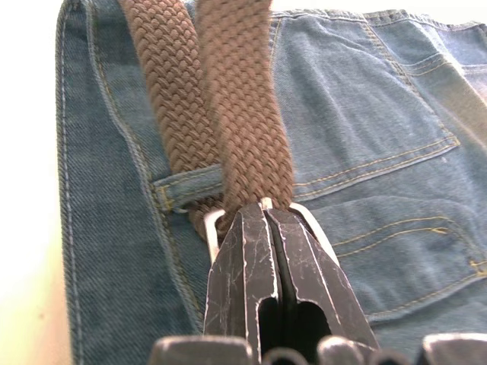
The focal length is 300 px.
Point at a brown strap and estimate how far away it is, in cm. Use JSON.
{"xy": [253, 150], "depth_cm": 11.0}
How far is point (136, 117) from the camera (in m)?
0.139
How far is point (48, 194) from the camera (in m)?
0.120
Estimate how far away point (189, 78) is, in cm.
12.7
